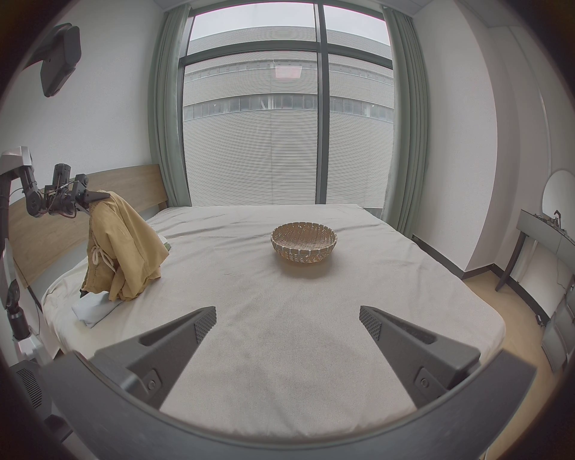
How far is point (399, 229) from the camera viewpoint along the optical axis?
4.797 ft

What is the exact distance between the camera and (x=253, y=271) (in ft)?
1.808

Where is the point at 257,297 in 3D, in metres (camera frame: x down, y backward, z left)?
(0.197, -0.435, 0.088)

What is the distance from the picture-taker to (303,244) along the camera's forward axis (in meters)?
0.733

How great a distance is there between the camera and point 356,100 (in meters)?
1.106

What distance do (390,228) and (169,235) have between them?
1.406 meters

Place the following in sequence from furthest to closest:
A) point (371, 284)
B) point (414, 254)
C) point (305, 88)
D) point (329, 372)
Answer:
point (305, 88) → point (414, 254) → point (371, 284) → point (329, 372)

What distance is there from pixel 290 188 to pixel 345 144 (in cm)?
68.0

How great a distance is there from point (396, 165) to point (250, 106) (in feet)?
4.916

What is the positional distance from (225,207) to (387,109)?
185.0 cm

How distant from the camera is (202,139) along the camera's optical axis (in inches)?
50.72

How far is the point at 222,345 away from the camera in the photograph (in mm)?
293

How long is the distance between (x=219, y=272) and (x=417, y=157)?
188.7 centimetres

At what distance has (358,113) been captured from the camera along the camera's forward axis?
115.3 centimetres

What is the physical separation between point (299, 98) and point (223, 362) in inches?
71.51

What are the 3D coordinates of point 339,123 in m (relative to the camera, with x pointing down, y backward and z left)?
(-0.981, -1.202, -0.476)

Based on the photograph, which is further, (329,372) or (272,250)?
(272,250)

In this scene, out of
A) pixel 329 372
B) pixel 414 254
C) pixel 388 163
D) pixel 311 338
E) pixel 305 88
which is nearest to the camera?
pixel 329 372

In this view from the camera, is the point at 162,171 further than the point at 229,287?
Yes

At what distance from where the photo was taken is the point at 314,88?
1156mm

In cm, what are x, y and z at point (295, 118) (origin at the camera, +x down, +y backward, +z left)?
(-106.3, -127.2, -7.8)

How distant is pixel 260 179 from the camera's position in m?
1.481

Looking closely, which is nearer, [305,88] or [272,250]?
[272,250]
